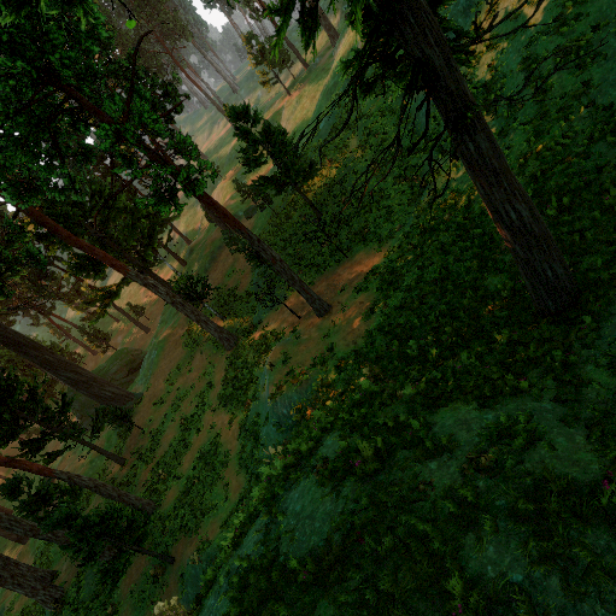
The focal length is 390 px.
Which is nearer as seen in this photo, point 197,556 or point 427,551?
point 427,551

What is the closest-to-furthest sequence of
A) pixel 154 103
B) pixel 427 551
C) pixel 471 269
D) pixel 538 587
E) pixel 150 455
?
pixel 538 587, pixel 427 551, pixel 471 269, pixel 150 455, pixel 154 103

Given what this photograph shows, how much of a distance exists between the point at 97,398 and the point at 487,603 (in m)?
35.2

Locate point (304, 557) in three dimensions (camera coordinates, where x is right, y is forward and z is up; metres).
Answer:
(-0.04, 5.83, -3.82)

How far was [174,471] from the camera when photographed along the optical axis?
24.2 meters

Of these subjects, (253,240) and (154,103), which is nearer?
(253,240)

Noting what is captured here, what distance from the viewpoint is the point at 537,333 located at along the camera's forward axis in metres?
8.64

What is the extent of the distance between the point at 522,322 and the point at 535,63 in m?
10.2

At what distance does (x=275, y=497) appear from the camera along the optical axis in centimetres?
840

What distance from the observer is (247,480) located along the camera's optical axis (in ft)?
61.7

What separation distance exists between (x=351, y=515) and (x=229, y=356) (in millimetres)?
23622

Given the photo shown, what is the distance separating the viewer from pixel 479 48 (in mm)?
17025

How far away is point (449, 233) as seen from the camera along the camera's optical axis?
14.5m

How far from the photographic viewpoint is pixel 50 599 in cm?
2183

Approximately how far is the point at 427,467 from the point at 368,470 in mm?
1017

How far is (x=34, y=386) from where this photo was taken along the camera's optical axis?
26.2 metres

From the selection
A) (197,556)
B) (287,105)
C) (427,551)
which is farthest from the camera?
(287,105)

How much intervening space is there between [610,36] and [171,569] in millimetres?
27256

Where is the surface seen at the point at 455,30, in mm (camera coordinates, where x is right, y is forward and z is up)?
(3257, 8398, 6093)

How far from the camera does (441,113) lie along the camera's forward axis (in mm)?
7104

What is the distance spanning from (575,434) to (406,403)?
11.6ft

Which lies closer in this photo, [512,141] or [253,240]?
[512,141]

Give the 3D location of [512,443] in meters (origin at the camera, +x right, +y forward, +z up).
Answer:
(3.04, 5.45, -2.00)
